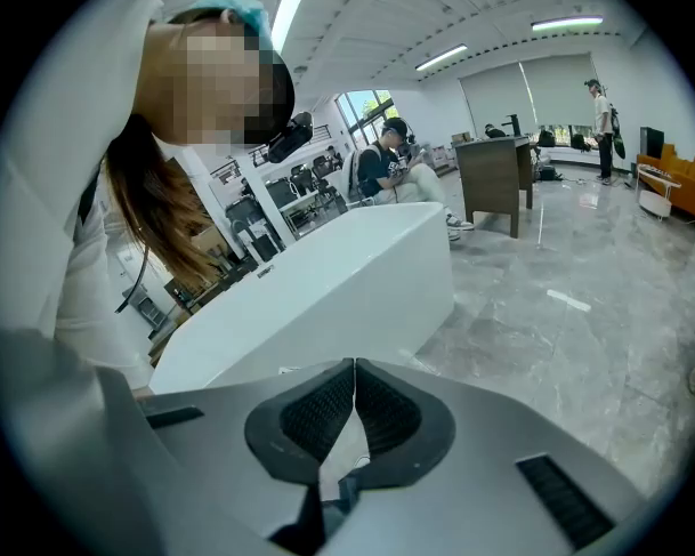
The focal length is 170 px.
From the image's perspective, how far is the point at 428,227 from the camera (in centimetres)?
54.6

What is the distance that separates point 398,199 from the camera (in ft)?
4.219

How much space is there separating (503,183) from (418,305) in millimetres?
1164

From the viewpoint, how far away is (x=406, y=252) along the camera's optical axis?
1.714 ft

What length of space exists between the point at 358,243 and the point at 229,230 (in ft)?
9.452

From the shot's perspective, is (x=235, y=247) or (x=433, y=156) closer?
(x=235, y=247)

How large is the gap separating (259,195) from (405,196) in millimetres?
2457

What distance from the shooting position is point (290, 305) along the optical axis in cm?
101.4

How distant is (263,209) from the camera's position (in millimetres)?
2734

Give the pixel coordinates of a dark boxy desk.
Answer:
[495, 175]

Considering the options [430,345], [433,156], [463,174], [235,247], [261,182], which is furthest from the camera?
[433,156]

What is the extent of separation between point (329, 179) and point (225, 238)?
7.898ft

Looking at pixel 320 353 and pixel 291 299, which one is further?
pixel 291 299

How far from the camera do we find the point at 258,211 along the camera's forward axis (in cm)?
281.2

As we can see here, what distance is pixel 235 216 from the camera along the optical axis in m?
2.674

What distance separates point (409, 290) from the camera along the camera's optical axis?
584 millimetres

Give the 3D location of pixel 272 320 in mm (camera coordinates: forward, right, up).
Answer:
(958, -444, -249)

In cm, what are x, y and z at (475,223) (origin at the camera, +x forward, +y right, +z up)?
(142.3, 127.9, 55.0)
